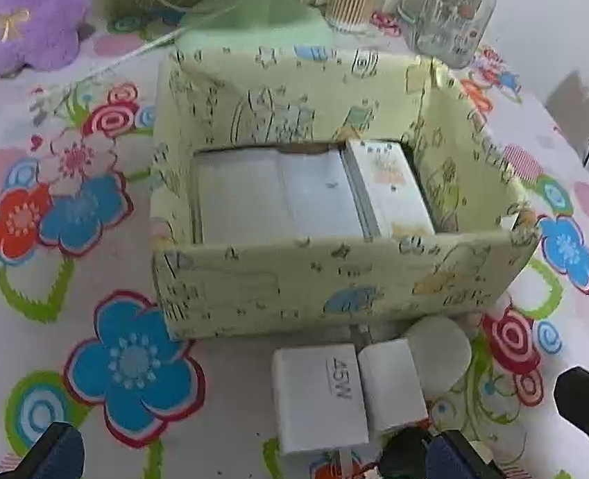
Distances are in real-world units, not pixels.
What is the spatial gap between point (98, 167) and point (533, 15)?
2.318 feet

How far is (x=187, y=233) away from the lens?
0.684ft

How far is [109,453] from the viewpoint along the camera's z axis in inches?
7.72

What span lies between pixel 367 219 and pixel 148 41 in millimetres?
321

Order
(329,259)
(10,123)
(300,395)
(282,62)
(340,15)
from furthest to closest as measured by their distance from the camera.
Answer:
(340,15), (10,123), (282,62), (300,395), (329,259)

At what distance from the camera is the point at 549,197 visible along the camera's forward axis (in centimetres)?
37.3

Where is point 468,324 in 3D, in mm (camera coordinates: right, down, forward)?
(123, 55, 277)

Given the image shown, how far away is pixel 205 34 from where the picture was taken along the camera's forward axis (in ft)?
1.31

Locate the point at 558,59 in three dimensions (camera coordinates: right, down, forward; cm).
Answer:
(51.6, -36.9, 66.3)

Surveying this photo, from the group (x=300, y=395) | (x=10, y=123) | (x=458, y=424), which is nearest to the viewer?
(x=300, y=395)

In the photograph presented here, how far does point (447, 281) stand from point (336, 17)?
39.0 cm

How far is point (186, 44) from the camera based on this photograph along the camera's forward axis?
403mm

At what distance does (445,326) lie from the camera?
0.827ft

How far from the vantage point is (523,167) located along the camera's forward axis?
388 millimetres

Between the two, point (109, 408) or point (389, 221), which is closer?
point (109, 408)

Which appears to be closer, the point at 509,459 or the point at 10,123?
the point at 509,459

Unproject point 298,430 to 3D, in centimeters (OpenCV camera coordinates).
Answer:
(0.3, 9.5, 19.9)

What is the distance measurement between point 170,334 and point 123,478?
8.6 cm

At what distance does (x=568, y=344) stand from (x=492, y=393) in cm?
9.4

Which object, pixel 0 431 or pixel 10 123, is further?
pixel 10 123

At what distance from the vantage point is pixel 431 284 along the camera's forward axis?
21.2cm

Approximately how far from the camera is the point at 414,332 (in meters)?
0.25

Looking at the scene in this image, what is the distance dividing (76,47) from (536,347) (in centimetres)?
51.3
